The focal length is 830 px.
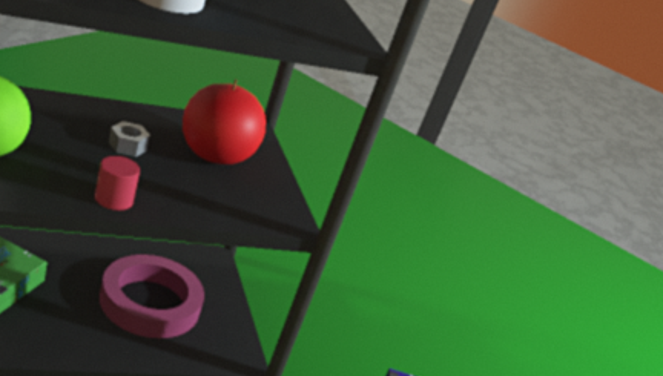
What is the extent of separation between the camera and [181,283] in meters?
0.889

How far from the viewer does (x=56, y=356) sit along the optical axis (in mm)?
760

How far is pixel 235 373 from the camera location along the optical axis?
0.821 meters

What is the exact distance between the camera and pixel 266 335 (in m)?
0.911

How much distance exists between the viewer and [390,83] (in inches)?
26.31
